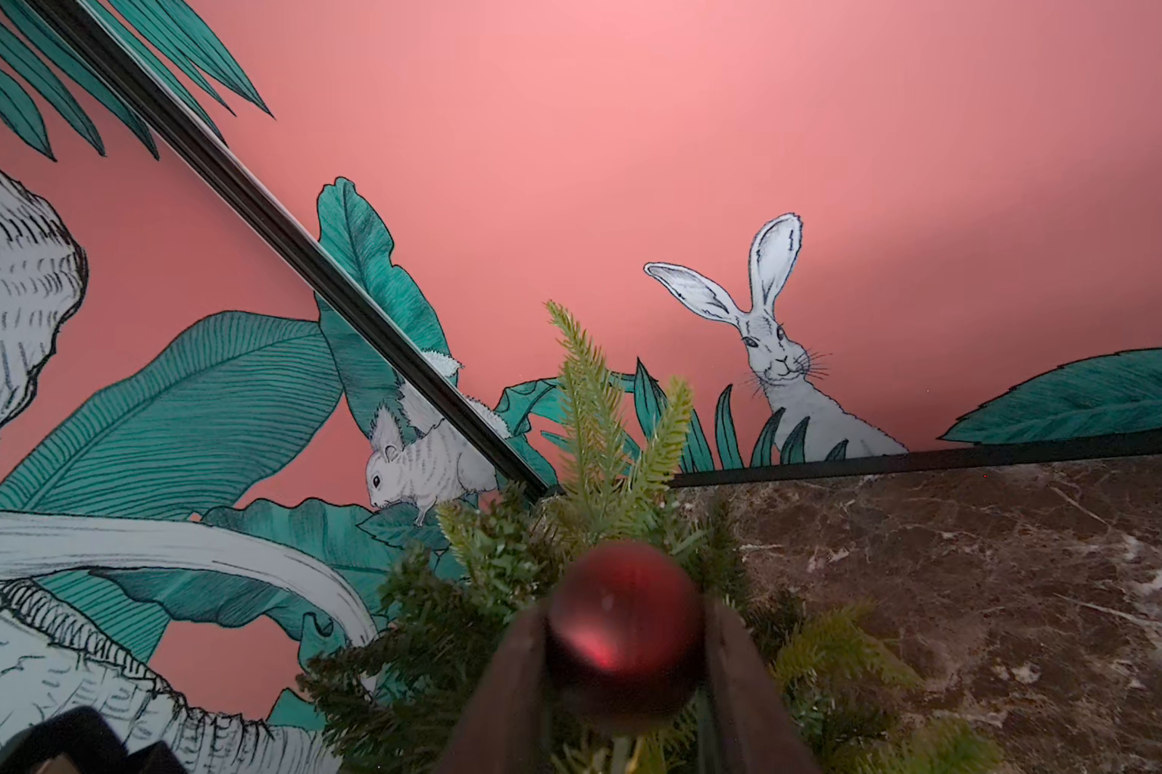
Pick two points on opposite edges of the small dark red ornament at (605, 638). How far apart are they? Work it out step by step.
Actual size ≈ 2.5 cm
Opposite edges: (549, 638), (703, 638)
Apparent size = 703 - 549 = 154 px
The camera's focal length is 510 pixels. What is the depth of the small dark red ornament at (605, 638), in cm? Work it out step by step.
Depth = focal length × actual size / apparent size = 510 × 2.5 / 154 = 8.3 cm
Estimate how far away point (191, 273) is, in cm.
61.8
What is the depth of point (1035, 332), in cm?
41.1
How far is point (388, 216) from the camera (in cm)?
62.7
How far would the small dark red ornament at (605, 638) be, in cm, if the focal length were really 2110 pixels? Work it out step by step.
Depth = focal length × actual size / apparent size = 2110 × 2.5 / 154 = 34.3 cm
